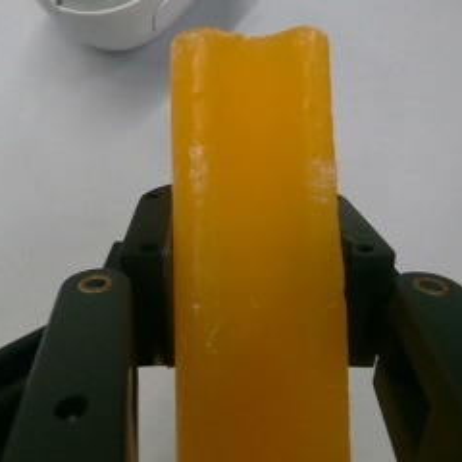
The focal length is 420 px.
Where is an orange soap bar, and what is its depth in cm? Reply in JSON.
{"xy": [260, 322], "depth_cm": 7.8}
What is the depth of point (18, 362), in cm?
7.1
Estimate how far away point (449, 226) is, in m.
0.22
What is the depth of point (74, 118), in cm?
23.3
